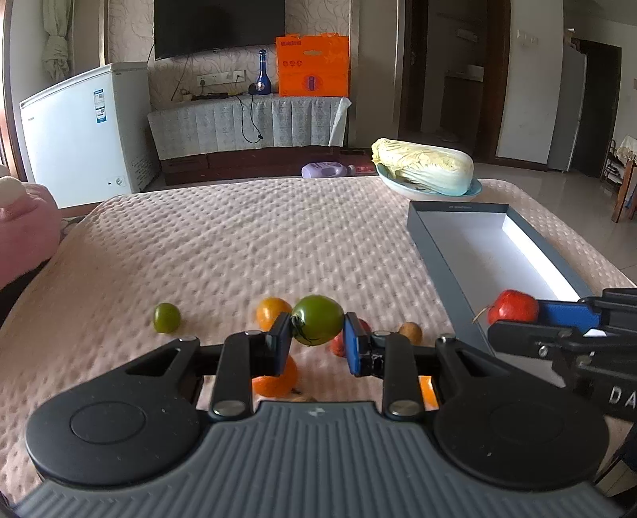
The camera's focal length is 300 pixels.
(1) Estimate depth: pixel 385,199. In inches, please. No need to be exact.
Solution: 19 in
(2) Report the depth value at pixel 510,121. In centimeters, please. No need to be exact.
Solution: 214 cm
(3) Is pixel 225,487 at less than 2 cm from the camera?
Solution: Nope
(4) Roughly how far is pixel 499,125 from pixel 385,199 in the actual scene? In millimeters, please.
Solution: 2489 mm
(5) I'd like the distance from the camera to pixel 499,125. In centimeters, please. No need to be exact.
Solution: 216 cm
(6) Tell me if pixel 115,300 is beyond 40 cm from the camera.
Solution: Nope
